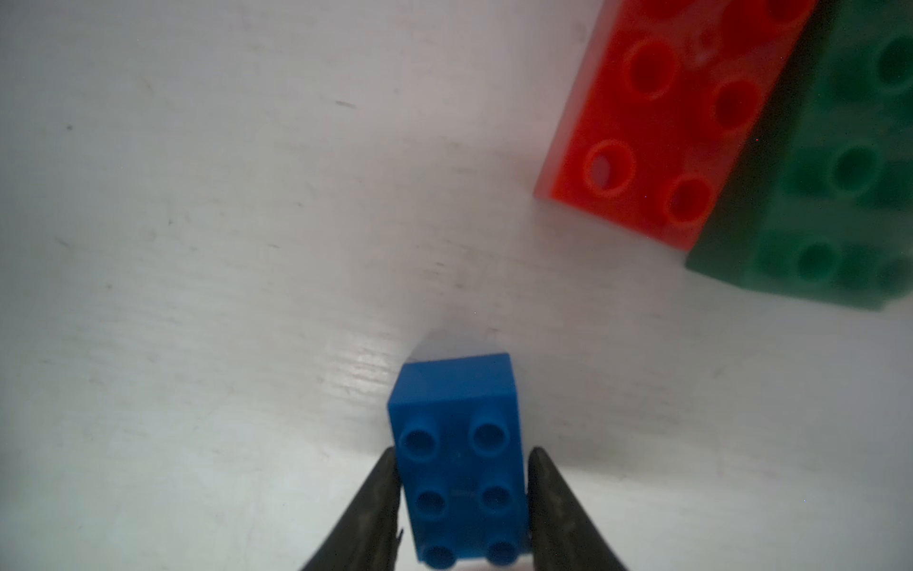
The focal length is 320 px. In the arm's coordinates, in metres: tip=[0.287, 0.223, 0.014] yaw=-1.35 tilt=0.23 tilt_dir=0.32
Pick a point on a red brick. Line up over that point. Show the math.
Red brick: pixel (657, 123)
Going straight down, the gripper lands at: (461, 466)
Gap right in the image ≈ 0.037 m
Gap up in the image ≈ 0.085 m
Image right, in the arm's axes = (cos(yaw), sin(yaw)) = (cos(-1.35), sin(-1.35)) = (0.219, -0.976)
Image up, in the arm's axes = (-sin(yaw), cos(yaw)) = (0.976, 0.219)
Move = gap right * image right + gap up * image up = 0.037 * (0.219, -0.976) + 0.085 * (0.976, 0.219) = (0.091, -0.017) m
New position = tip + move = (0.287, 0.223) + (0.091, -0.017) = (0.378, 0.206) m
Length of the move = sqrt(0.091^2 + (-0.017)^2) = 0.093 m
Lined up before moving (within 0.02 m)? 0.093 >= 0.02, so no
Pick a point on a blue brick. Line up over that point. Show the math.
Blue brick: pixel (460, 465)
Going straight down, the gripper lands at: (461, 466)
Gap right in the image ≈ 0.000 m
Gap up in the image ≈ 0.013 m
Image right, in the arm's axes = (cos(yaw), sin(yaw)) = (cos(-1.35), sin(-1.35)) = (0.219, -0.976)
Image up, in the arm's axes = (-sin(yaw), cos(yaw)) = (0.976, 0.219)
Move = gap right * image right + gap up * image up = 0.000 * (0.219, -0.976) + 0.013 * (0.976, 0.219) = (0.013, 0.003) m
New position = tip + move = (0.287, 0.223) + (0.013, 0.003) = (0.300, 0.226) m
Length of the move = sqrt(0.013^2 + 0.003^2) = 0.013 m
Lined up before moving (within 0.02 m)? 0.013 < 0.02, so yes
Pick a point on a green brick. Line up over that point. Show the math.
Green brick: pixel (839, 172)
Going straight down, the gripper lands at: (461, 466)
Gap right in the image ≈ 0.074 m
Gap up in the image ≈ 0.077 m
Image right, in the arm's axes = (cos(yaw), sin(yaw)) = (cos(-1.35), sin(-1.35)) = (0.219, -0.976)
Image up, in the arm's axes = (-sin(yaw), cos(yaw)) = (0.976, 0.219)
Move = gap right * image right + gap up * image up = 0.074 * (0.219, -0.976) + 0.077 * (0.976, 0.219) = (0.091, -0.055) m
New position = tip + move = (0.287, 0.223) + (0.091, -0.055) = (0.378, 0.168) m
Length of the move = sqrt(0.091^2 + (-0.055)^2) = 0.106 m
Lined up before moving (within 0.02 m)? 0.106 >= 0.02, so no
